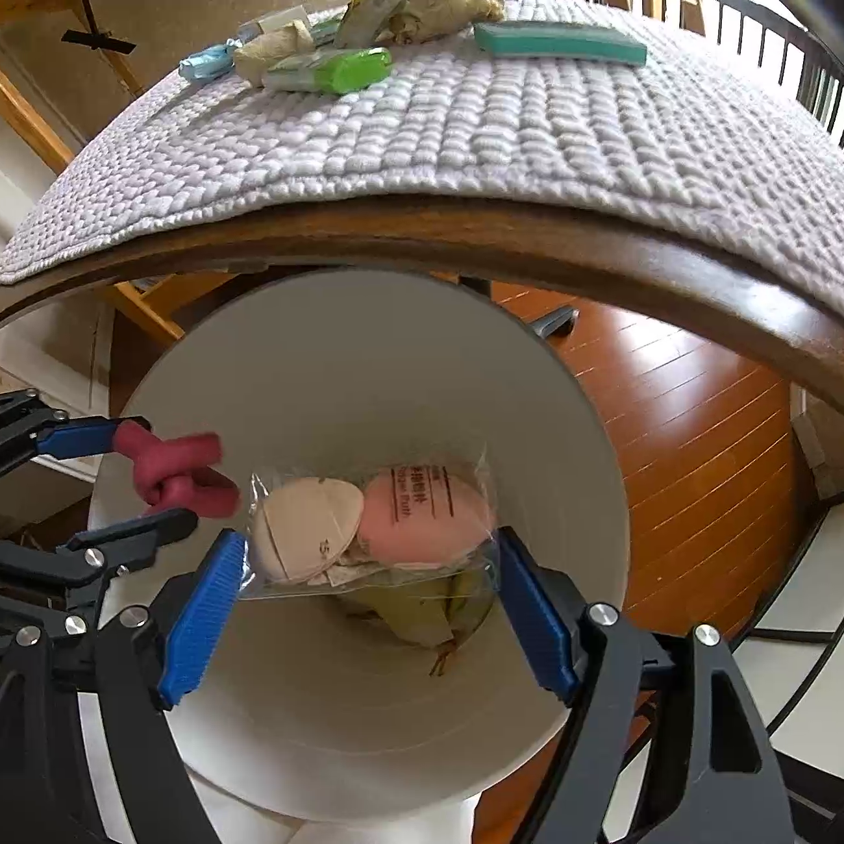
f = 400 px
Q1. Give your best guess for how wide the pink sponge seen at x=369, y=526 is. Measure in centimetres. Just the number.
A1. 3.6

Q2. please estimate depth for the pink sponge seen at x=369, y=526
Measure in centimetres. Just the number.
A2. 10.6

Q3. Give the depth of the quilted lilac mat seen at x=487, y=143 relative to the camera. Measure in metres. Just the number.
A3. 0.090

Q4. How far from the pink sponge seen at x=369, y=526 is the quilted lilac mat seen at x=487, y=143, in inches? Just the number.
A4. 4.6

